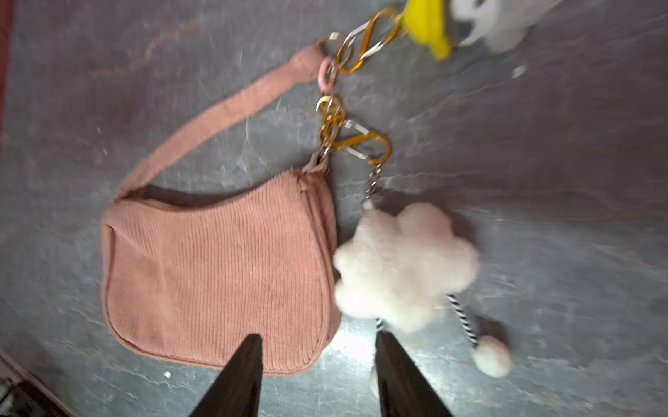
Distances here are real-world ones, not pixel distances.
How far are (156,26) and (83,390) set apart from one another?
1.386 feet

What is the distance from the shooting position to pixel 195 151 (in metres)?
0.254

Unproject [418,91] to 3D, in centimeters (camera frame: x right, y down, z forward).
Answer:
(6.1, -8.1, 19.5)

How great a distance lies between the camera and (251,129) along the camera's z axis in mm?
235

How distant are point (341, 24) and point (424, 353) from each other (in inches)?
9.71

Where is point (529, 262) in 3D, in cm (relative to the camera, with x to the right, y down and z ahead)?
(12.5, 3.2, 17.9)

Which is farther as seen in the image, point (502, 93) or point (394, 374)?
point (502, 93)

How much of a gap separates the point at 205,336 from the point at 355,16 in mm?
283

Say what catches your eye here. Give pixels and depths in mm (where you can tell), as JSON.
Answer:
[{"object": "strap chain", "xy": [330, 123]}, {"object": "white fluffy charm", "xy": [402, 266], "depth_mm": 163}]

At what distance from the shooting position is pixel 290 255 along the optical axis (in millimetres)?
198

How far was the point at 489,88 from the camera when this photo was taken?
0.183m

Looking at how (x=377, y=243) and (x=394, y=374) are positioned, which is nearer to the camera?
(x=394, y=374)

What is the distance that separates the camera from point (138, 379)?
0.927 ft

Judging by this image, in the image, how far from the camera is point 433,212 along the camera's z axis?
17.7cm

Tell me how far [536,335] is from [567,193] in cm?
8.6

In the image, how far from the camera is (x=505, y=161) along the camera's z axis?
18.1cm

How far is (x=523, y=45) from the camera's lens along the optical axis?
0.580 ft

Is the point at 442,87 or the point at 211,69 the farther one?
the point at 211,69
